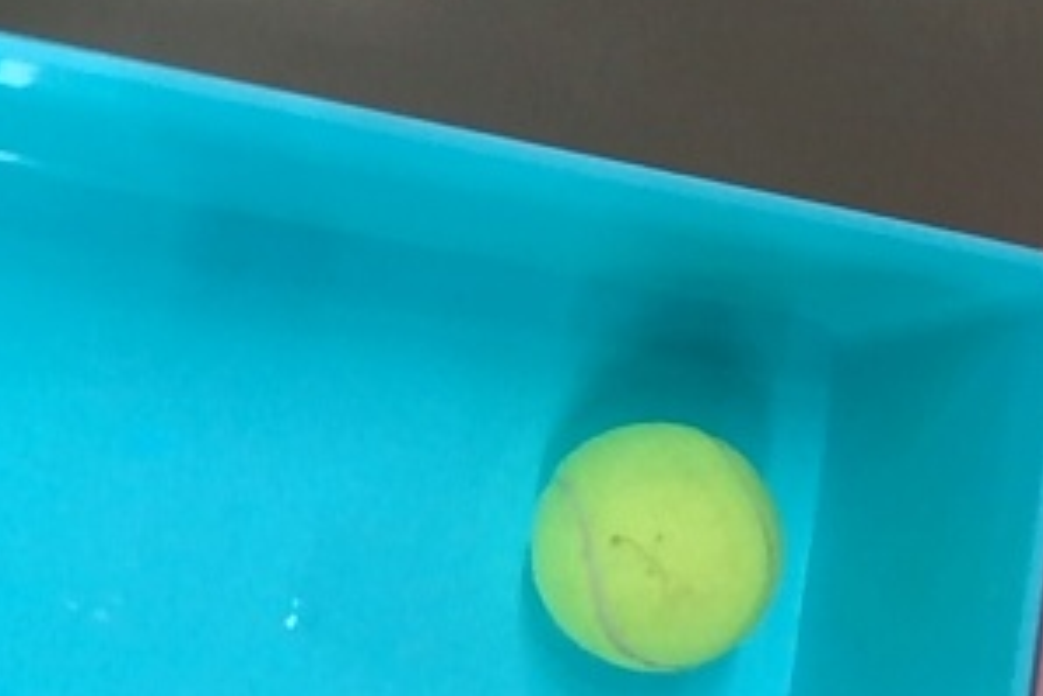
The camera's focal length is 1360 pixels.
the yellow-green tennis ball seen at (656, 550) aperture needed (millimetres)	64
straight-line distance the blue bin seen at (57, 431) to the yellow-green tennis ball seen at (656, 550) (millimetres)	163
